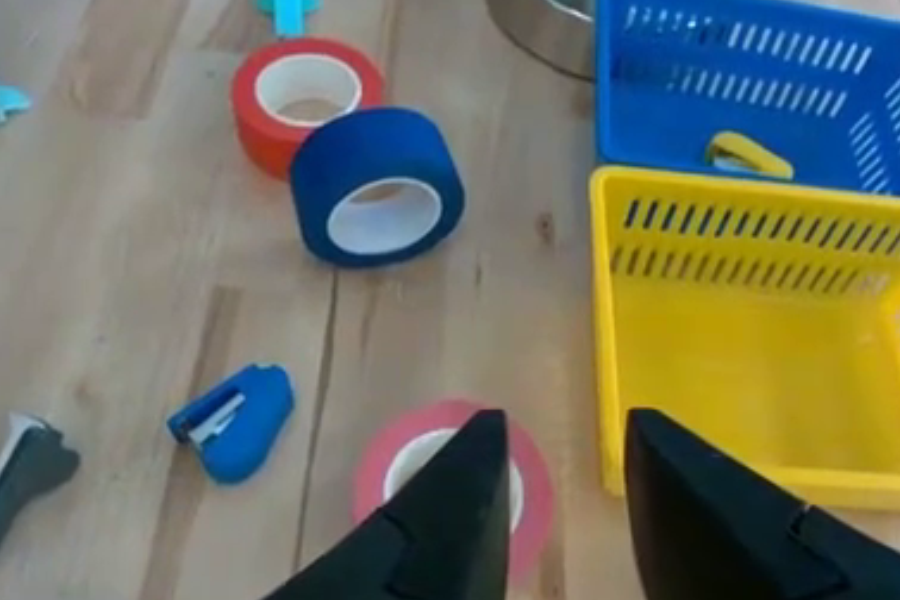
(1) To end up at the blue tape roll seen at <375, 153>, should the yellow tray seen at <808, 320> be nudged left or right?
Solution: left
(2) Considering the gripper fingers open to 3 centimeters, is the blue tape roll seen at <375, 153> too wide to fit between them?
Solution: yes
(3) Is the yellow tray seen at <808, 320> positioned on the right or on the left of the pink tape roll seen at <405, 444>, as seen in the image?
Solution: right
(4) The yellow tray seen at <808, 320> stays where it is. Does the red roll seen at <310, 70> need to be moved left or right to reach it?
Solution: right
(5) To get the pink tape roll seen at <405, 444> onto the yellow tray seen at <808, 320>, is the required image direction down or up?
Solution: up
